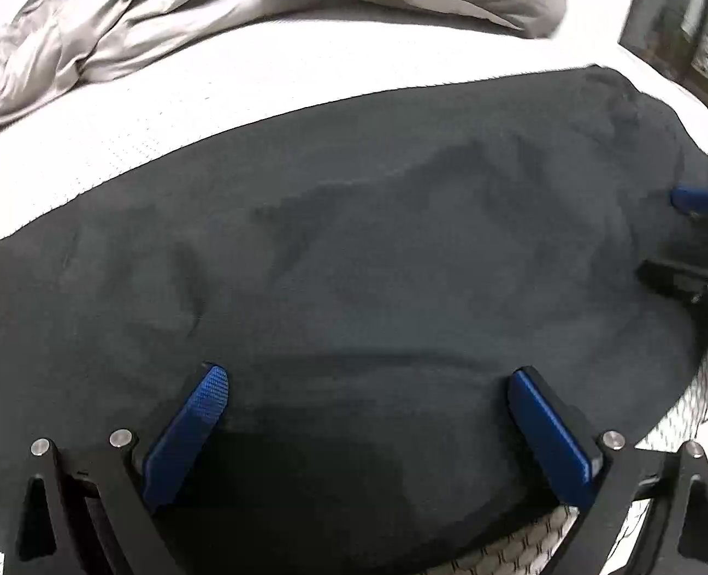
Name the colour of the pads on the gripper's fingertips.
Dark blue
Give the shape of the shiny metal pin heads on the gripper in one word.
Round
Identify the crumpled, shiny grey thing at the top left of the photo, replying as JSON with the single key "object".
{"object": "fabric"}
Give me the range from the camera to the surface at <420, 561>.
It's about 0.081 m away.
